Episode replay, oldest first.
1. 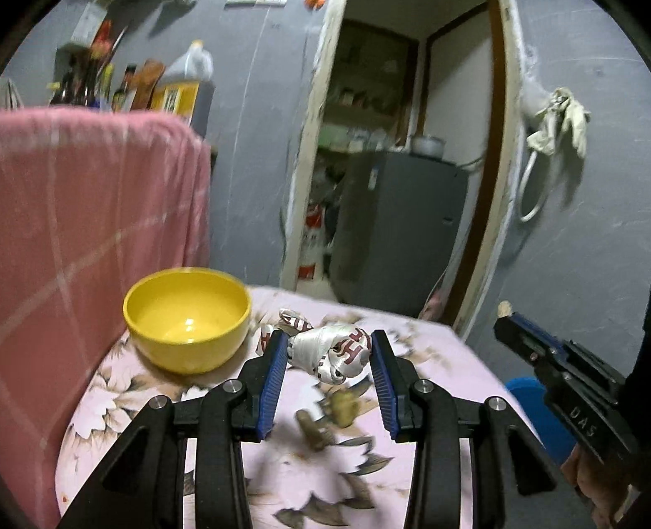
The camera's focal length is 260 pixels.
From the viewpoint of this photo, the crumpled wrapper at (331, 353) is 11 centimetres away.
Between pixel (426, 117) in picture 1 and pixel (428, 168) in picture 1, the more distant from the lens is pixel (426, 117) in picture 1.
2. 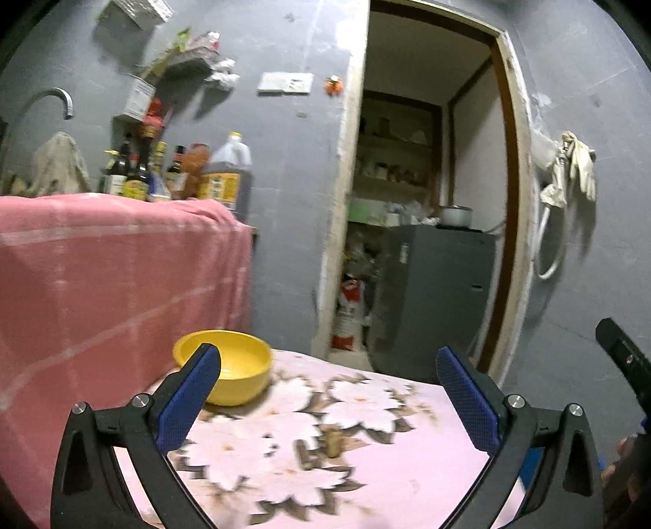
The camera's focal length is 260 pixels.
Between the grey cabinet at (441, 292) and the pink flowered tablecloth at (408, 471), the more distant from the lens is the grey cabinet.
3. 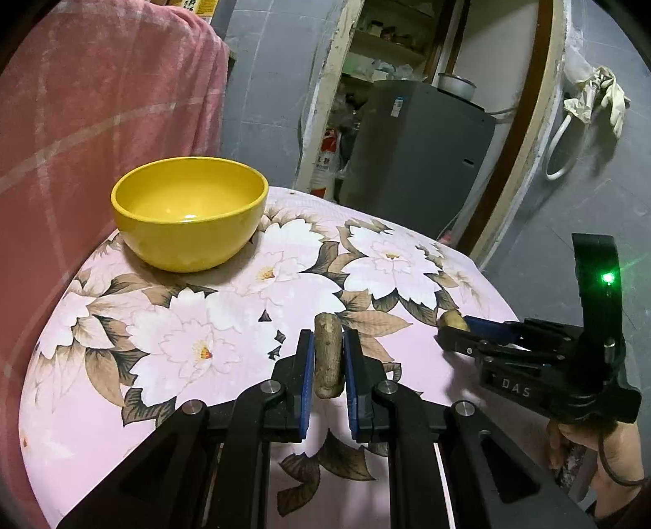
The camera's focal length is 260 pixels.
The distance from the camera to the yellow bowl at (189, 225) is 14 centimetres.
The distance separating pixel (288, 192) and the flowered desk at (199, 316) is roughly 20 centimetres.
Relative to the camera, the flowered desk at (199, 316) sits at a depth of 16 centimetres.
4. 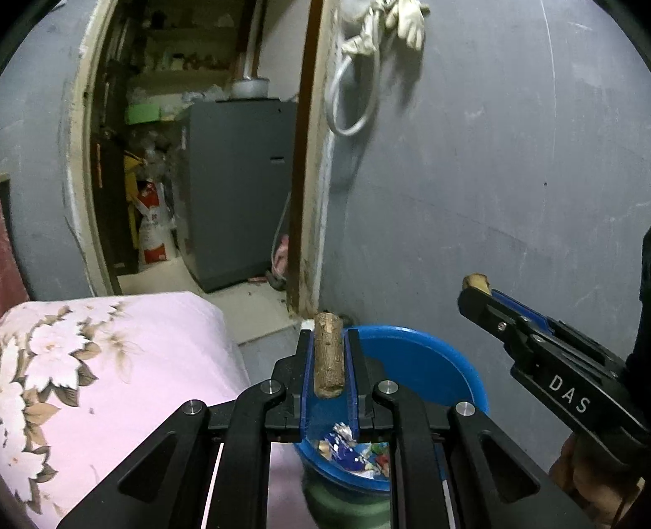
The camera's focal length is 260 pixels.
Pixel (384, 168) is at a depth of 72 centimetres.
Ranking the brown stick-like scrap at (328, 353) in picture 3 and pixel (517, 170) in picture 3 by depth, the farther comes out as pixel (517, 170) in picture 3.
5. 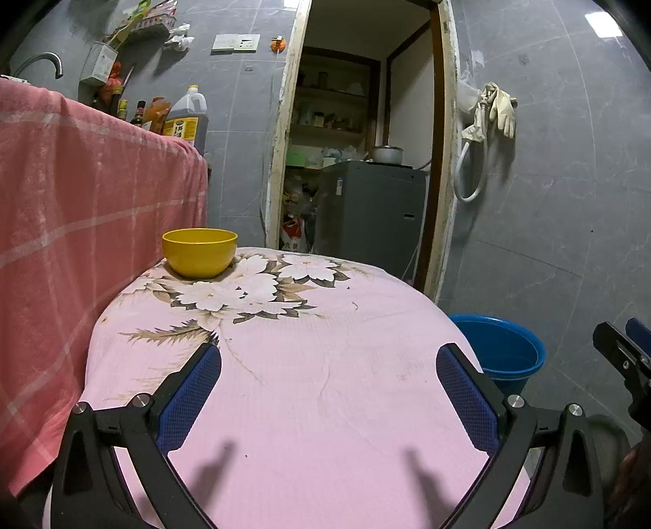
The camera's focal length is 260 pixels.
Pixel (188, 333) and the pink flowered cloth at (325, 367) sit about 14 centimetres from each other.
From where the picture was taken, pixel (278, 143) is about 79 centimetres away.
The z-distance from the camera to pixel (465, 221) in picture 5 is 100 centimetres.
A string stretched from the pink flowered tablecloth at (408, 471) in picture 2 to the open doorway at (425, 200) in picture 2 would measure 207 centimetres.
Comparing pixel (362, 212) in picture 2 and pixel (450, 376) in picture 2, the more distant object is pixel (362, 212) in picture 2.
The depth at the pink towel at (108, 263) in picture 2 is 18 centimetres.
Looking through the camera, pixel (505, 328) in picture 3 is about 17 centimetres away.
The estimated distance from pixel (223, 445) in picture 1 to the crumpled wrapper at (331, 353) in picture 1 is 6 centimetres.
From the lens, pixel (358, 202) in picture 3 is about 126 centimetres away.
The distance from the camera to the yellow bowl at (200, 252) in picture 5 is 35 centimetres.
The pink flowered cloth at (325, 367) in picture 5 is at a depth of 21 centimetres.
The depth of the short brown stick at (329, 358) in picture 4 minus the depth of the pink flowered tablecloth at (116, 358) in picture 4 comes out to -5 centimetres.
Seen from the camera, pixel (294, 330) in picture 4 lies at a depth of 97 centimetres.
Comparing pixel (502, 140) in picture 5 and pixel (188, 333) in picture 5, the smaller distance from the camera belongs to pixel (188, 333) in picture 5.
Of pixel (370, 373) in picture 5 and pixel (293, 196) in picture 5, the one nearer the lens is pixel (370, 373) in picture 5.
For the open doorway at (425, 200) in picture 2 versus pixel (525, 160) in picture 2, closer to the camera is pixel (525, 160) in picture 2.
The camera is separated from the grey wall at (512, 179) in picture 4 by 43 centimetres.
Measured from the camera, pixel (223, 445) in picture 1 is 5 centimetres away.
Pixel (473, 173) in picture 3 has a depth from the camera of 103 centimetres.
